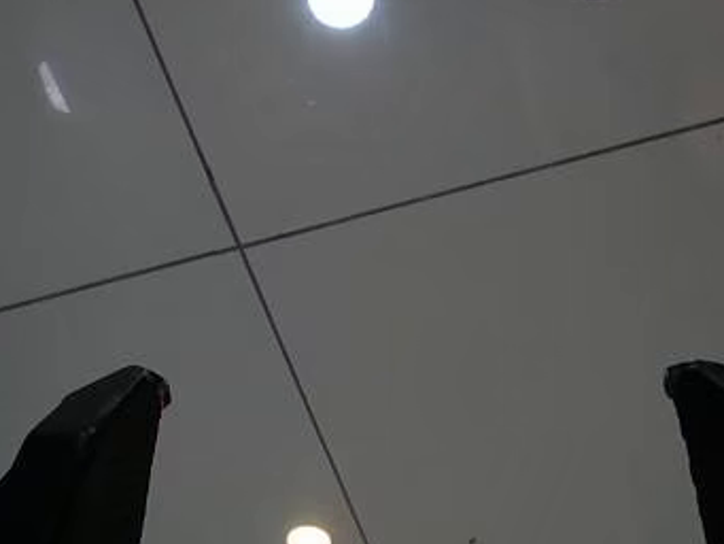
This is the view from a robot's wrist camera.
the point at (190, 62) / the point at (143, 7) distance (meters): 0.05
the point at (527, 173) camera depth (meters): 0.64
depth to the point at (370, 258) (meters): 0.68
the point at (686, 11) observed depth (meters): 0.57
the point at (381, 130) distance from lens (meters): 0.63
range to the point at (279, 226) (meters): 0.67
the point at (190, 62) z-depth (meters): 0.61
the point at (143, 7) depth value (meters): 0.59
